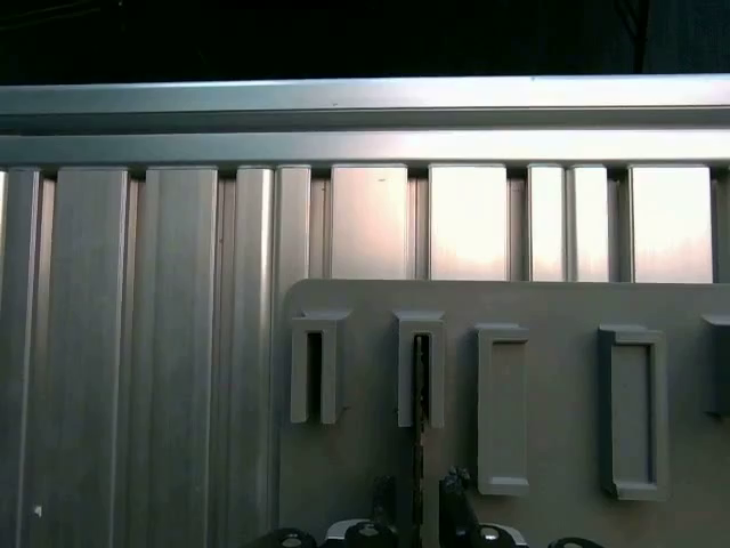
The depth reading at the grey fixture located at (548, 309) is 16.9 centimetres.
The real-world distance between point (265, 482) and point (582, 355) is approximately 13.1 centimetres.
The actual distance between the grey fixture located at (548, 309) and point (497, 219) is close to 3.9 centimetres.
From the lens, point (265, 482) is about 17.6 centimetres away.
